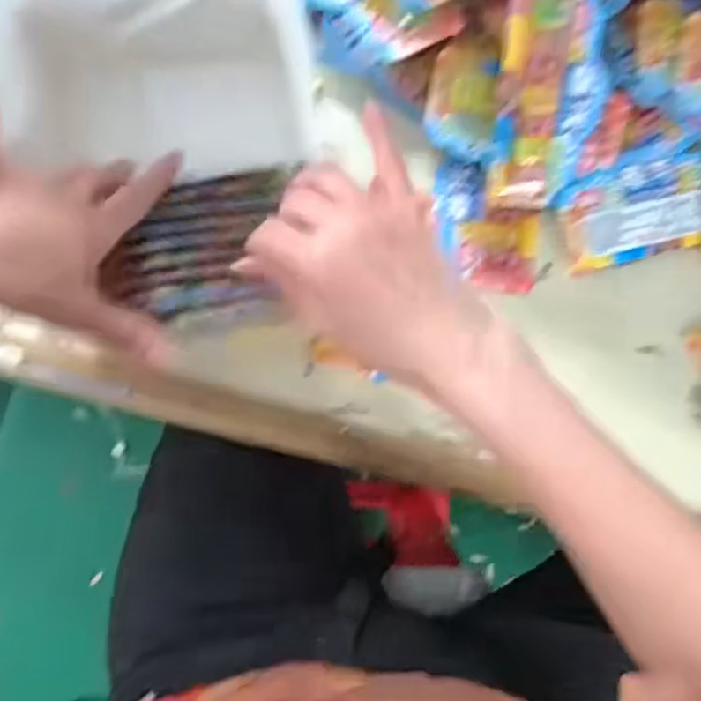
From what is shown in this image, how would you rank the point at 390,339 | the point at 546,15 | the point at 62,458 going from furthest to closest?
the point at 62,458
the point at 546,15
the point at 390,339

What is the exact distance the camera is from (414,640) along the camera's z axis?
17.61 inches

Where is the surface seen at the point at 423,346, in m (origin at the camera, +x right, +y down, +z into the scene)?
(0.034, -0.002, 0.285)

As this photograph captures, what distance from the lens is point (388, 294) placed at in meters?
0.282

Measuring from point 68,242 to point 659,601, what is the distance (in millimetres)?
331

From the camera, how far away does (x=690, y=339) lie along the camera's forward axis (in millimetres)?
451

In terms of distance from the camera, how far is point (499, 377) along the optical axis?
0.943 ft

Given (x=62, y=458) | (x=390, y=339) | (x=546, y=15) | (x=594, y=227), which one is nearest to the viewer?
(x=390, y=339)

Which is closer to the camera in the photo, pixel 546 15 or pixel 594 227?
pixel 546 15

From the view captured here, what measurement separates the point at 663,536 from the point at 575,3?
1.123 ft

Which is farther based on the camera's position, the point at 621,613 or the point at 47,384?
the point at 47,384

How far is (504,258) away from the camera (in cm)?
45.4

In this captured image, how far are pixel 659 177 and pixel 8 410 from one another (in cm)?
98.2

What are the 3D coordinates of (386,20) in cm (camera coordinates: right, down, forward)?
(2.5, -21.9, 43.2)

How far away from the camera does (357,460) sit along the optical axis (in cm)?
42.2

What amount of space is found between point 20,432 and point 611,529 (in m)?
0.978

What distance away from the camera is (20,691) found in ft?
3.129

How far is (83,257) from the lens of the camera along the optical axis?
32.4 cm

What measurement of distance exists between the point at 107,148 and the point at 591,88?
347 millimetres

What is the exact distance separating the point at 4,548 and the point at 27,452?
0.154 m

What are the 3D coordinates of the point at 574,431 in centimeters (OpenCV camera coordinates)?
(10.8, 3.9, 29.2)

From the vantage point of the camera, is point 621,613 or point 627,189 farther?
point 627,189

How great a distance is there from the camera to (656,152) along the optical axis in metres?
0.463
